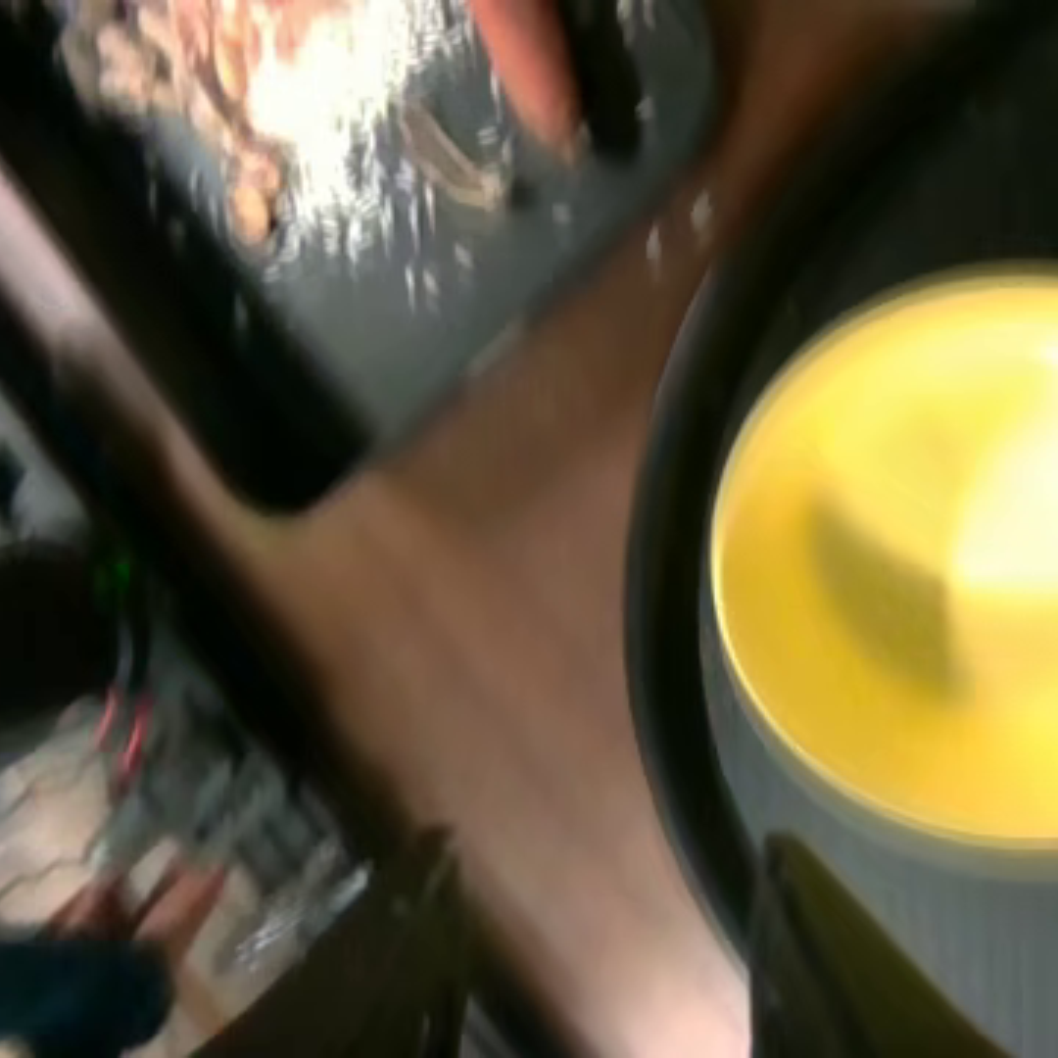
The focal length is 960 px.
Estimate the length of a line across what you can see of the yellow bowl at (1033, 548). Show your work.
Physical size ≈ 12.1 cm
Edges: (1030, 271), (1030, 850)
Apparent size = 850 - 271 = 579 px
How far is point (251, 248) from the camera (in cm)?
30.7
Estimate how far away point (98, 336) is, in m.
0.348
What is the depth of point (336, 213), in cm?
29.0
